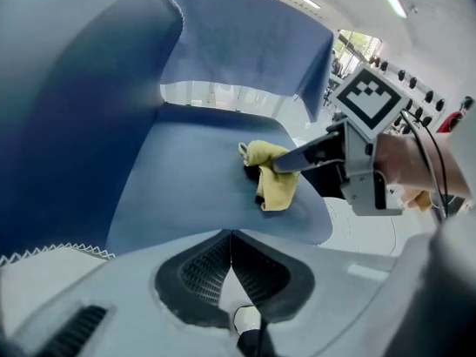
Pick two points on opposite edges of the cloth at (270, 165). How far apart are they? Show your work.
True span ≈ 12.3 cm
Edges: (261, 140), (287, 208)
Span in the image = √((287 − 261)² + (208 − 140)²) = 73 px
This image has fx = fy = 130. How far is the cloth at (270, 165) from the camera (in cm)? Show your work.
Depth = focal length × true span ÷ span in the image = 130 × 12.3 ÷ 73 = 21.9 cm
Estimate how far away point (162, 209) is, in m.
0.168
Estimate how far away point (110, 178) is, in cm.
14.1
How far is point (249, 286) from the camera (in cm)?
8.0
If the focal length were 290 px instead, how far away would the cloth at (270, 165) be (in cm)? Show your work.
Depth = focal length × true span ÷ span in the image = 290 × 12.3 ÷ 73 = 48.9 cm
